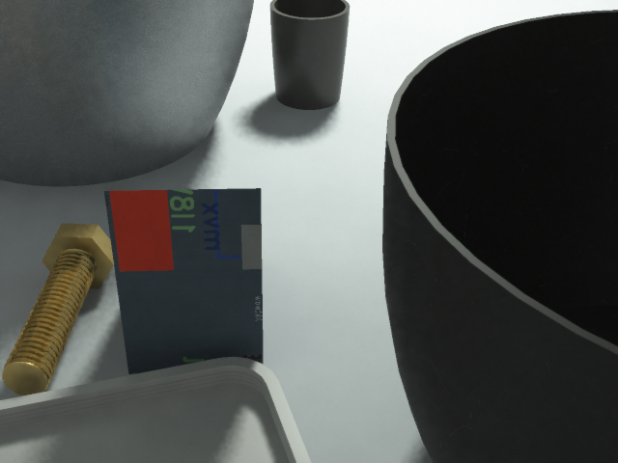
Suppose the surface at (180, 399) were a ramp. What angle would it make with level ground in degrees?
0°.

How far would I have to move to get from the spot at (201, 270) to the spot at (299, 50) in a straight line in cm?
26.6 cm.

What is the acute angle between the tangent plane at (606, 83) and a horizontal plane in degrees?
87°.

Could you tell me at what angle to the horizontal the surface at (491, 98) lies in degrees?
87°.

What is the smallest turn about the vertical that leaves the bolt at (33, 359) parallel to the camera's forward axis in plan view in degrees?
2°.

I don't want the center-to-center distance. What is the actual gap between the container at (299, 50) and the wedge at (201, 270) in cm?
18.3 cm.

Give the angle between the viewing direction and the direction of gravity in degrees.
56°.

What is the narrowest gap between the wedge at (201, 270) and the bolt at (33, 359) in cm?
1.1 cm.

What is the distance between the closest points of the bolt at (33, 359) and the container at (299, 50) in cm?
21.3 cm.

